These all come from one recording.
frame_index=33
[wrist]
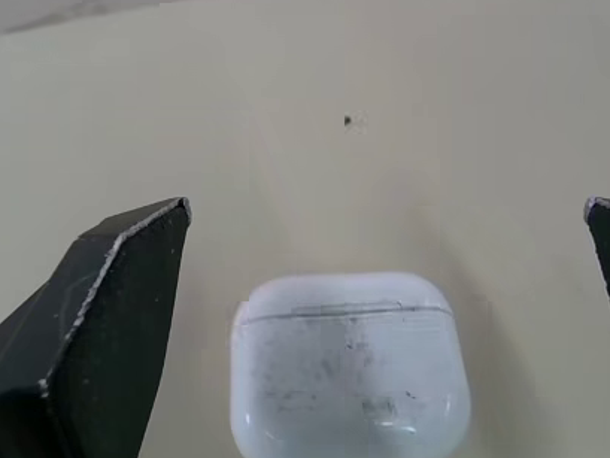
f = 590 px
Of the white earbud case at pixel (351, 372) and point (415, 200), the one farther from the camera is point (415, 200).
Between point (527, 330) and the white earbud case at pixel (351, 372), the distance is forty-eight millimetres.
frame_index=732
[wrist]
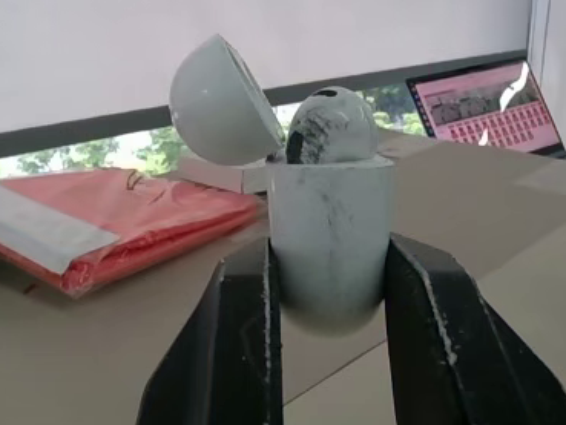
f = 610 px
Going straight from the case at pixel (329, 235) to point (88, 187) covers four hundred thirty-three millimetres.
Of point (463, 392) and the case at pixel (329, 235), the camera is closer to point (463, 392).
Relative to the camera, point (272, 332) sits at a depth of seventy-one millimetres.
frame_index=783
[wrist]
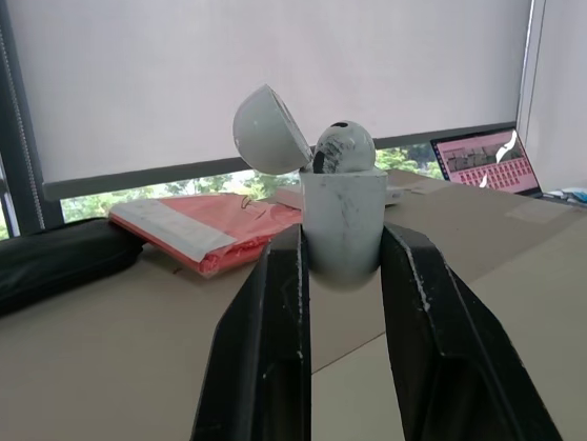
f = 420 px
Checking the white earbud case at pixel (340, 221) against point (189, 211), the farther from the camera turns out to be point (189, 211).
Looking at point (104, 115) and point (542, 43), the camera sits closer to point (104, 115).
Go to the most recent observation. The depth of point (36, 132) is six hundred fourteen millimetres.
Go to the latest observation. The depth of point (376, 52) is eight hundred eighty-eight millimetres.
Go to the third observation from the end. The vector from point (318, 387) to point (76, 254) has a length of seventy millimetres.
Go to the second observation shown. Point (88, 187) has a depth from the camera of four hundred eighty-nine millimetres.
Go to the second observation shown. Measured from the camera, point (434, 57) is one thousand fifty-three millimetres away.
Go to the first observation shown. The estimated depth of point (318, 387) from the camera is one hundred twenty-nine millimetres.
